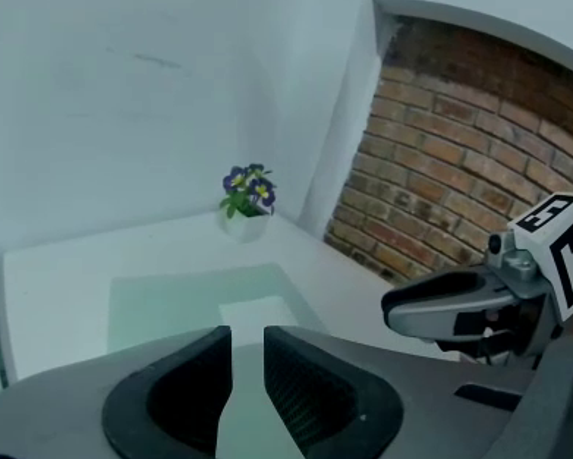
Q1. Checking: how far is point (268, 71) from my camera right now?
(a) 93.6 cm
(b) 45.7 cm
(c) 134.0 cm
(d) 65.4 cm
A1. b

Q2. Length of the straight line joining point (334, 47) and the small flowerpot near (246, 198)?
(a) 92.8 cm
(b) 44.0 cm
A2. b

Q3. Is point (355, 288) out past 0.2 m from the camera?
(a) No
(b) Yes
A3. b

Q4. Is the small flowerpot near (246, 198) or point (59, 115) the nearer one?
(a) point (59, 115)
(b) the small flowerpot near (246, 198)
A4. a

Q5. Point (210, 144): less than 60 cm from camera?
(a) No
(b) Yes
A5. b

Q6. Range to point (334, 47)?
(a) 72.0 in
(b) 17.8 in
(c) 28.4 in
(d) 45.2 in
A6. b

